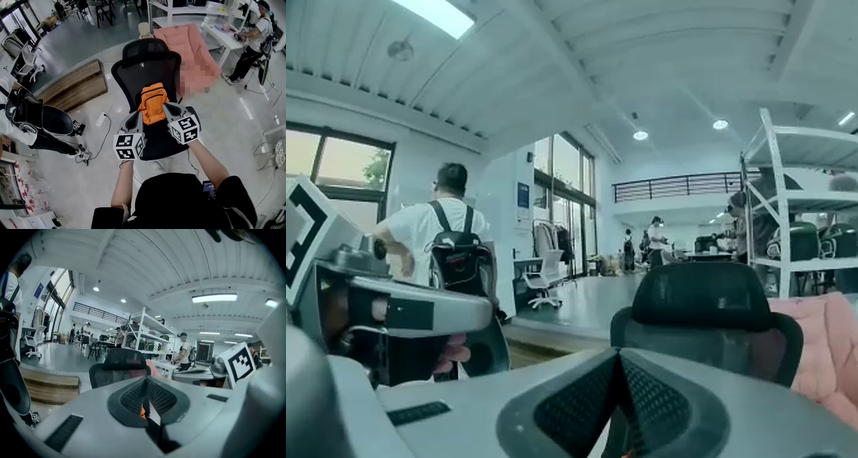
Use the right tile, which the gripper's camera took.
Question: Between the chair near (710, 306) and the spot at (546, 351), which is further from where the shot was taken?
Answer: spot at (546, 351)

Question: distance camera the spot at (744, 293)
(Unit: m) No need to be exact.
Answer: 0.3

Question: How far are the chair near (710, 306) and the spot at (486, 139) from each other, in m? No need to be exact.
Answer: 3.2

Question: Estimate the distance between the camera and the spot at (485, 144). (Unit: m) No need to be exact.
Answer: 2.7

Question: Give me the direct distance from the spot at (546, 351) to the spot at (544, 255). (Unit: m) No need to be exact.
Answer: 1.4

